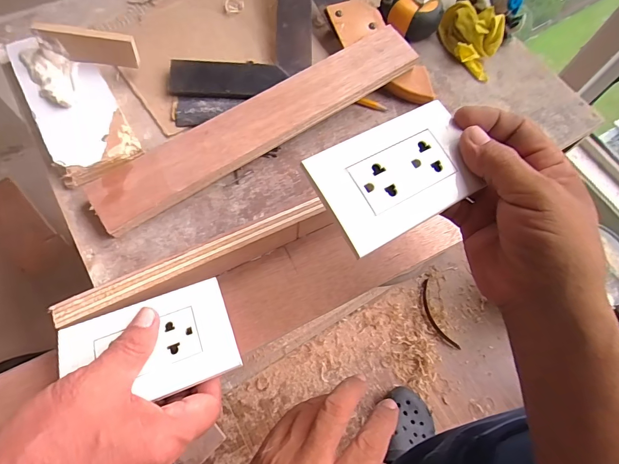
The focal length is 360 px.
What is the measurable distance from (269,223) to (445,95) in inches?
11.94

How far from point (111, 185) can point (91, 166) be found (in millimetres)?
35

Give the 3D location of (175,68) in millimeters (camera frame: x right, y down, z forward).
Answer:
(-155, -189, 417)

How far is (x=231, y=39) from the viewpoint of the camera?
0.462m

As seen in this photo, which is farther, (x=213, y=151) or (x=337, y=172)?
(x=213, y=151)

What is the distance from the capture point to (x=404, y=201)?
23.1 cm

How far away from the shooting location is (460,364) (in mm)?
794

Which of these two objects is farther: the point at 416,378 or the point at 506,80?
the point at 416,378

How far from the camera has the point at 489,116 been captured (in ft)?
0.807

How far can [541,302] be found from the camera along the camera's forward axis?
0.219 metres

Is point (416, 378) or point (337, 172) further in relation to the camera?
point (416, 378)

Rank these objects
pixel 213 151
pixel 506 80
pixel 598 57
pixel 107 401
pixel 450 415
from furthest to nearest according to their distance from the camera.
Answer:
pixel 450 415
pixel 598 57
pixel 506 80
pixel 213 151
pixel 107 401

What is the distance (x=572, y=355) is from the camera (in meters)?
0.219

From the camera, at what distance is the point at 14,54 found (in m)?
0.400

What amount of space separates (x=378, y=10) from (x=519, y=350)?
43.6 centimetres

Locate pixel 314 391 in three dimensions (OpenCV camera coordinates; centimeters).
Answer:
(1.0, 33.3, 75.1)

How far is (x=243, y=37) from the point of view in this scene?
464mm

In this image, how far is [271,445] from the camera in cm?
26.8

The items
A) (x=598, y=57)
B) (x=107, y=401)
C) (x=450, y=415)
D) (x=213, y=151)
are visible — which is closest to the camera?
(x=107, y=401)

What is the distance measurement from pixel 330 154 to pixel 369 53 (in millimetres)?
242

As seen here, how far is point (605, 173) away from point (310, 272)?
0.777m

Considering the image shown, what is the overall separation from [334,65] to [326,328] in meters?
0.564

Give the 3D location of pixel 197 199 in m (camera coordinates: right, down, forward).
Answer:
(-0.116, -0.033, 0.372)
